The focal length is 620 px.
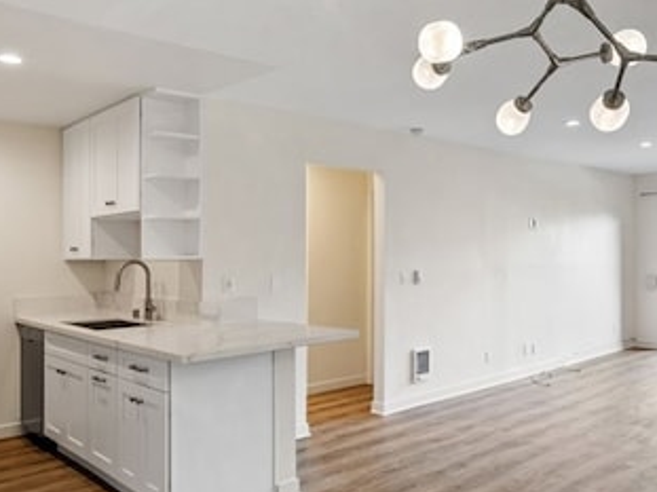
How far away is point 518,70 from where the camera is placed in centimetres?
362

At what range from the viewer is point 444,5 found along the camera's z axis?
268 cm

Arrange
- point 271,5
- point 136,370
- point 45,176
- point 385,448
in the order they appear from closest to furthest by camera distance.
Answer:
point 271,5
point 136,370
point 385,448
point 45,176

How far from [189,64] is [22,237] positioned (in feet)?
8.03

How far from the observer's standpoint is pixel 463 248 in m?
6.10

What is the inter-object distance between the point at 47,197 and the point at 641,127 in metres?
5.10

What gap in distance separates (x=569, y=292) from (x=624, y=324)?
174cm

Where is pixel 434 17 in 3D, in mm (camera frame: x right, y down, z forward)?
(497, -1054, 2831)

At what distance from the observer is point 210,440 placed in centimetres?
328

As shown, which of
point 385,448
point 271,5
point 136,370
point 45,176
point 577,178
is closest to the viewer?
point 271,5

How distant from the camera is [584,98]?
14.0 ft

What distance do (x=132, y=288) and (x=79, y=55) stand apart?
2196 mm

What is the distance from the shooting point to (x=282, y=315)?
4.81m

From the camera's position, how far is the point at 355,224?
22.0 ft

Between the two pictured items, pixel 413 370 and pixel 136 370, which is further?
pixel 413 370

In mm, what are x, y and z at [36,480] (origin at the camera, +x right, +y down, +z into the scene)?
(-1788, 1459, 4079)

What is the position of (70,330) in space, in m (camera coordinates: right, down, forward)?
(-1.59, 0.53, 4.07)

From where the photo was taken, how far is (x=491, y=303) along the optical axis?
6.38 m

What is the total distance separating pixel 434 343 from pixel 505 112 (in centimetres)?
395

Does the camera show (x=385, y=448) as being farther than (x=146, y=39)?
Yes

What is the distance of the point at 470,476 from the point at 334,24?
2.77 m

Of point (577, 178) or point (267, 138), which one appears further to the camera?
point (577, 178)

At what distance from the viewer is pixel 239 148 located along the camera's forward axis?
460cm
